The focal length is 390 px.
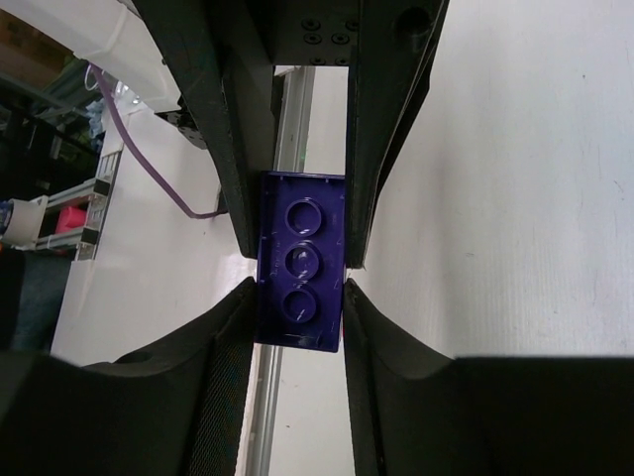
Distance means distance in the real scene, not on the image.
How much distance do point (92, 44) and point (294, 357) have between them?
14.15 inches

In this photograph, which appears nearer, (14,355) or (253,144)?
(14,355)

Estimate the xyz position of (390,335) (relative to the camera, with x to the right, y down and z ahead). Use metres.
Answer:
(0.017, 0.021, 0.090)

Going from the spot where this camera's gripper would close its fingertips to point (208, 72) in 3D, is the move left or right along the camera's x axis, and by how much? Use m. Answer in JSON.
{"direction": "left", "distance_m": 0.023}

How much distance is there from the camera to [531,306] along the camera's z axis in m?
0.299

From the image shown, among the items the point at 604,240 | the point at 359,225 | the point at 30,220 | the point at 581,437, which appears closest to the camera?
the point at 581,437

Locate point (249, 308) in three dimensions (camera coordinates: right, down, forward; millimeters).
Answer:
(-21, 20, 122)

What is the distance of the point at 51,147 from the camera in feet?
6.294

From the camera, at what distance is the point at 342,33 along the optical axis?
13.4 centimetres

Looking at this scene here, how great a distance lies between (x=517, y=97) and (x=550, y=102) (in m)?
0.028

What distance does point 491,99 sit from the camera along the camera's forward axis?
14.22 inches

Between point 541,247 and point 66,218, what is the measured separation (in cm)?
97.0

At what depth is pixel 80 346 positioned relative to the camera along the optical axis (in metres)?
0.731

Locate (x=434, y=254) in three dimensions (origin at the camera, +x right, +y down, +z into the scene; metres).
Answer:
(0.108, 0.010, 0.357)

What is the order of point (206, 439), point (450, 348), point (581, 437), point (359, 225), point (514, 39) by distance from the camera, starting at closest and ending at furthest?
point (581, 437) < point (206, 439) < point (359, 225) < point (450, 348) < point (514, 39)

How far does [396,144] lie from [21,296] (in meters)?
1.003

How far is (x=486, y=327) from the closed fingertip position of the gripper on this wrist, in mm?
226

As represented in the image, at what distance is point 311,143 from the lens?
0.494 meters

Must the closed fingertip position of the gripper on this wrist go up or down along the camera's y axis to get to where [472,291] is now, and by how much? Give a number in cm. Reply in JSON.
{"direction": "down", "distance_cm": 2.4}

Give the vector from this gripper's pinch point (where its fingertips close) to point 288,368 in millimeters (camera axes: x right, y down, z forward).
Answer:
(-25, 120, 275)

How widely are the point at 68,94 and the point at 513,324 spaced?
445.9 centimetres

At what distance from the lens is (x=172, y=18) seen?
95 millimetres

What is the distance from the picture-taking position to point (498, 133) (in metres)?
0.349

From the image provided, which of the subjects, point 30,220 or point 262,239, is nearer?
point 262,239

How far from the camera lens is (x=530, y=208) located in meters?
0.317

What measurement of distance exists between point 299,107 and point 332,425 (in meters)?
0.392

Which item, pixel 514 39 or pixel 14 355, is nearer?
pixel 14 355
